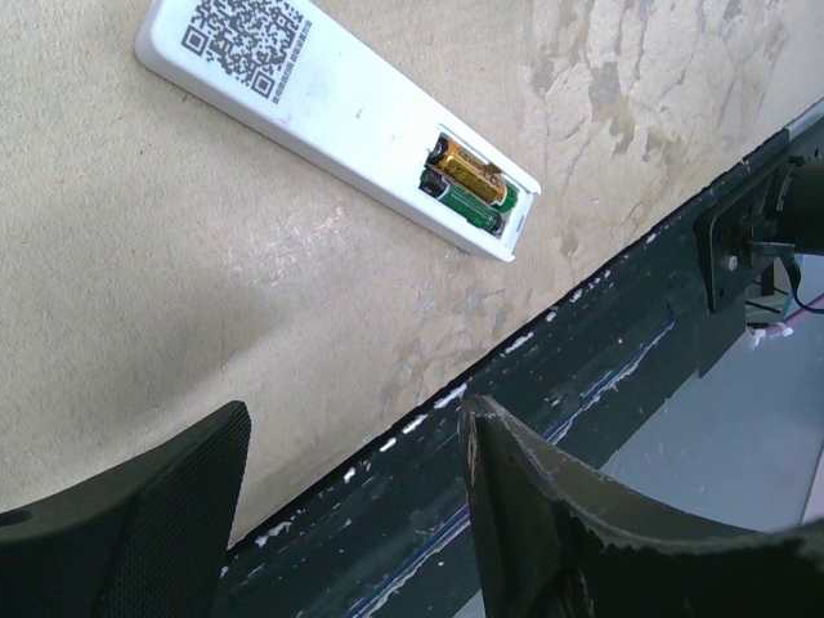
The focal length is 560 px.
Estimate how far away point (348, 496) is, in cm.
22.2
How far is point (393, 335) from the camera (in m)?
0.221
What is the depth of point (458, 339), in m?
0.243
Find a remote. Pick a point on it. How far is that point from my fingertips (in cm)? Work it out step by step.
Where the fingertips would meet: at (361, 405), depth ~ 14.8 cm
Remote: at (339, 95), depth ~ 16.1 cm
Ahead = object depth - fingertip depth = 16.1 - 14.8 = 1.3 cm
Right of the fingertips ~ -0.7 cm
Down from the fingertips ~ -8.8 cm
Distance = sqrt(ahead**2 + right**2 + down**2) = sqrt(1.3**2 + (-0.7)**2 + (-8.8)**2) = 8.9 cm
